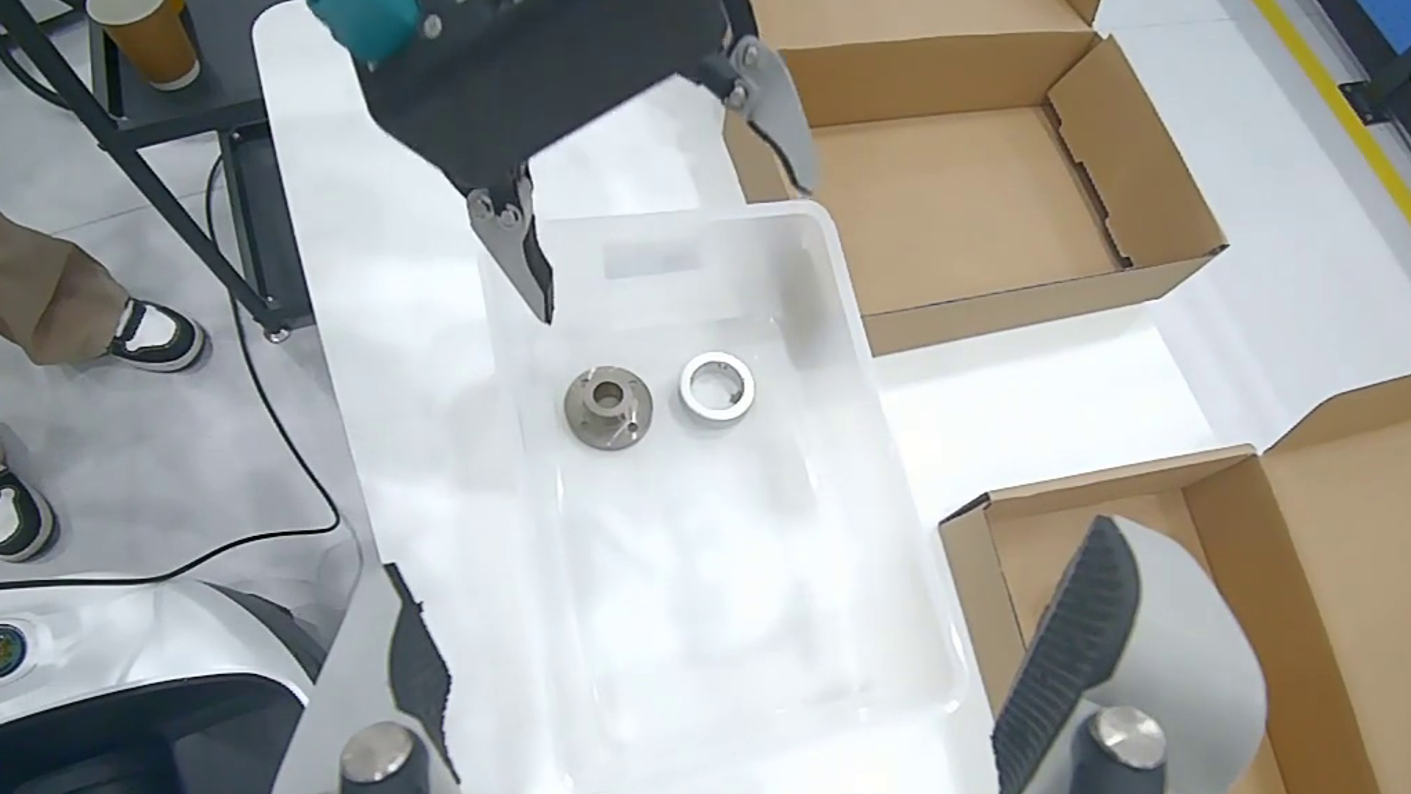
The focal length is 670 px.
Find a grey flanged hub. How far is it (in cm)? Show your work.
Position in the image: (604, 410)
Endpoints: (563, 408), (652, 408)
Size in pixels = 652 - 563 = 89 px
True size ≈ 5.5 cm
Depth = focal length · true size / size in pixels = 670 · 5.5 / 89 = 41.4 cm
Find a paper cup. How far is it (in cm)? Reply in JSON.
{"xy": [142, 26], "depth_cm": 58.8}
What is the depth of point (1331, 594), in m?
0.408
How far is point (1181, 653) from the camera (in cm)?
7.8
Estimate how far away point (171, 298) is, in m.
1.031
